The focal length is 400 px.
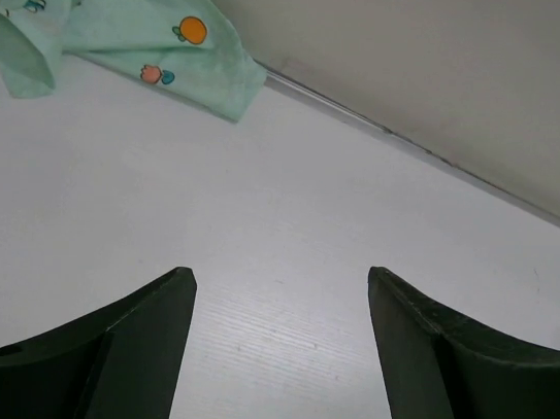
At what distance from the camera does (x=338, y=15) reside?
1.677 ft

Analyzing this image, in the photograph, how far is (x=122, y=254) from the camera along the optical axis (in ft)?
1.314

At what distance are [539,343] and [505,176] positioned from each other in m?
0.285

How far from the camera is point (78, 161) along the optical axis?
425 mm

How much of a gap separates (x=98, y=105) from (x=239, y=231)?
0.691ft

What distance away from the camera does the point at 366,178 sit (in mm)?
577

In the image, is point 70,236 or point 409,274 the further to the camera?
point 409,274

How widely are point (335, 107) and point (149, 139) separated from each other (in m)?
0.286

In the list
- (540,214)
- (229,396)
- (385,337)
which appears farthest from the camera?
(540,214)

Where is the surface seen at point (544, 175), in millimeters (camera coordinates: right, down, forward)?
(454, -59, 675)

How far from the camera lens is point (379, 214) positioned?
1.828 feet

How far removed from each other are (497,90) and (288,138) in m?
0.299

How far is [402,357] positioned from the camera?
9.8 centimetres

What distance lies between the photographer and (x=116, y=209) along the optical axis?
41.8 cm

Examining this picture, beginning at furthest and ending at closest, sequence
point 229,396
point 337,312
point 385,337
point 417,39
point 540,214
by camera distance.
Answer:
1. point 540,214
2. point 417,39
3. point 337,312
4. point 229,396
5. point 385,337

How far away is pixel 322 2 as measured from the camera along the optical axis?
0.501 metres

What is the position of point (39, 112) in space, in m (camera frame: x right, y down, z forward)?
(-0.250, -0.100, 0.431)

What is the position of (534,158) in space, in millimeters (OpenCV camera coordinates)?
(419, -85, 648)

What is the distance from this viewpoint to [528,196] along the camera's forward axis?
72.8 cm

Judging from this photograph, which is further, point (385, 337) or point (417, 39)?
point (417, 39)

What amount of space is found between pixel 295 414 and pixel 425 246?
0.981ft

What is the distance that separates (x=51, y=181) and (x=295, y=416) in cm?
33.8

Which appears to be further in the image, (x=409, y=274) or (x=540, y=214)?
(x=540, y=214)
